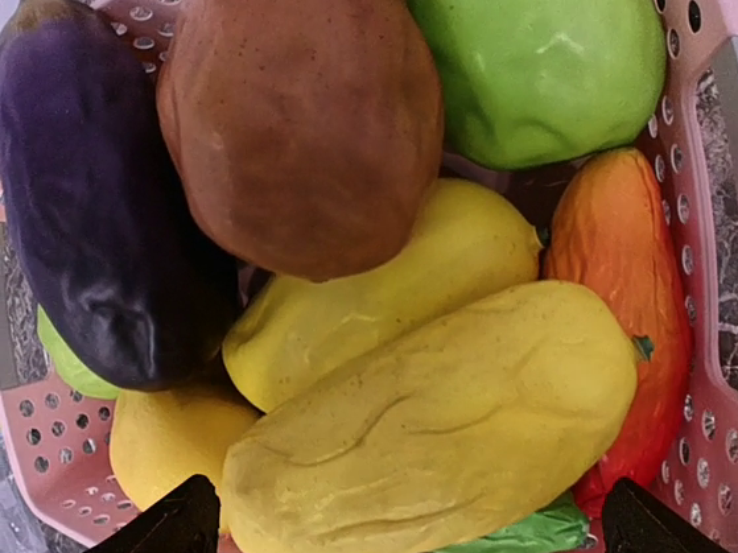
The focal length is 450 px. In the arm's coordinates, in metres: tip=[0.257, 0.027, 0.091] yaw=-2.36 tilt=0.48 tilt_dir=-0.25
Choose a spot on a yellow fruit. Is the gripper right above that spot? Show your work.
Yellow fruit: at (453, 430)
Spot straight below the gripper: (412, 510)
Gap right in the picture ~ 0.010 m
Gap up in the picture ~ 0.023 m
Picture right, in the arm's axes = (cos(yaw), sin(yaw)) = (cos(-2.36), sin(-2.36)) = (-0.710, -0.704)
Picture up, in the arm's axes = (-sin(yaw), cos(yaw)) = (0.704, -0.710)
Move = gap right * picture right + gap up * picture up = 0.010 * (-0.710, -0.704) + 0.023 * (0.704, -0.710) = (0.009, -0.023) m
Target = tip + move = (0.257, 0.027) + (0.009, -0.023) = (0.266, 0.004) m
Length of the move = sqrt(0.009**2 + (-0.023)**2) = 0.025 m
Lined up (within 0.02 m)? 0.025 >= 0.02, so no
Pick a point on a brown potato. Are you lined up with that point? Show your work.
Brown potato: at (300, 100)
Spot straight below the gripper: (412, 510)
Gap right in the picture ~ -0.015 m
Gap up in the picture ~ 0.086 m
Picture right, in the arm's axes = (cos(yaw), sin(yaw)) = (cos(-2.36), sin(-2.36)) = (-0.710, -0.704)
Picture up, in the arm's axes = (-sin(yaw), cos(yaw)) = (0.704, -0.710)
Move = gap right * picture right + gap up * picture up = -0.015 * (-0.710, -0.704) + 0.086 * (0.704, -0.710) = (0.071, -0.050) m
Target = tip + move = (0.257, 0.027) + (0.071, -0.050) = (0.328, -0.023) m
Length of the move = sqrt(0.071**2 + (-0.050)**2) = 0.087 m
Lined up (within 0.02 m)? 0.087 >= 0.02, so no
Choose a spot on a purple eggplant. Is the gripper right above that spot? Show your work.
Purple eggplant: at (130, 283)
Spot straight below the gripper: (412, 510)
Gap right in the picture ~ -0.077 m
Gap up in the picture ~ 0.051 m
Picture right, in the arm's axes = (cos(yaw), sin(yaw)) = (cos(-2.36), sin(-2.36)) = (-0.710, -0.704)
Picture up, in the arm's axes = (-sin(yaw), cos(yaw)) = (0.704, -0.710)
Move = gap right * picture right + gap up * picture up = -0.077 * (-0.710, -0.704) + 0.051 * (0.704, -0.710) = (0.091, 0.018) m
Target = tip + move = (0.257, 0.027) + (0.091, 0.018) = (0.348, 0.045) m
Length of the move = sqrt(0.091**2 + 0.018**2) = 0.093 m
Lined up (within 0.02 m)? 0.093 >= 0.02, so no
